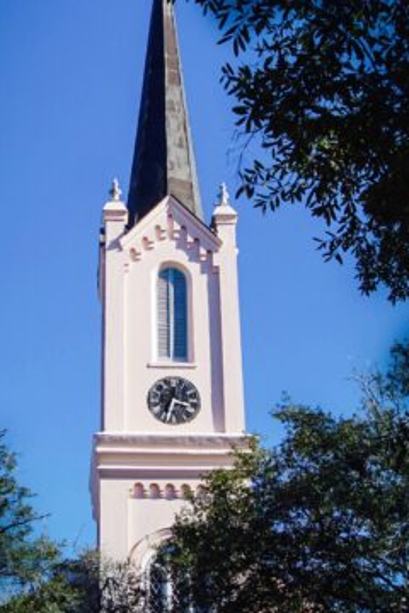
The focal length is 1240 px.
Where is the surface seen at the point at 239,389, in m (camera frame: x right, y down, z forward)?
(1.10, 2.64, 39.31)

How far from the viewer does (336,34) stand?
7564 mm

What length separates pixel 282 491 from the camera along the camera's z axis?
19.8 metres

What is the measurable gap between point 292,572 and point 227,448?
59.7 ft

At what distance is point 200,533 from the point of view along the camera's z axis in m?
21.3

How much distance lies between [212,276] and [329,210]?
33618 millimetres

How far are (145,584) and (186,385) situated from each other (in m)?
14.0

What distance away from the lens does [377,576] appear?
18.6 meters

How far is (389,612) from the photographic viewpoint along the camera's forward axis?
18.0 meters

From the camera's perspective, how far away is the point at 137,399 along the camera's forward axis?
129 feet

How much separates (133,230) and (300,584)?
2447 cm

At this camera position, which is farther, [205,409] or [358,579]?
[205,409]

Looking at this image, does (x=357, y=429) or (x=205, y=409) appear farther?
(x=205, y=409)

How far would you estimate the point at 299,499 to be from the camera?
773 inches

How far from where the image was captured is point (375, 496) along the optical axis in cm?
1867

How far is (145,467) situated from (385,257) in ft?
96.9

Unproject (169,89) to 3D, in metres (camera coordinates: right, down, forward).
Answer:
(-1.36, -8.29, 47.94)

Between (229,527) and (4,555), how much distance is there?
3839 mm

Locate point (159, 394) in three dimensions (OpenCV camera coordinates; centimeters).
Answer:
(-144, 280, 3925)

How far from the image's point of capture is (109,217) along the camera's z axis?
42.9m
